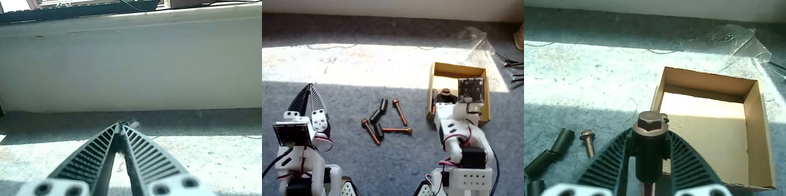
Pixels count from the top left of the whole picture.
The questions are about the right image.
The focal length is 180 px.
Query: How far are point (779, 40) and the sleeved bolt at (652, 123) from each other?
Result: 425 mm
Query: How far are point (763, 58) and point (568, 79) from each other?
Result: 360 mm
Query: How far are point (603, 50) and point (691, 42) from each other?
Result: 181 mm
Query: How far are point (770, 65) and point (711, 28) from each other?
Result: 149 mm
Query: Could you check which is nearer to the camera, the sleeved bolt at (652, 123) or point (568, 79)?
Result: The sleeved bolt at (652, 123)
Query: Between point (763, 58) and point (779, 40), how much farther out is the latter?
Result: 58 mm
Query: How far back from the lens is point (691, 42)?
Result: 392 mm
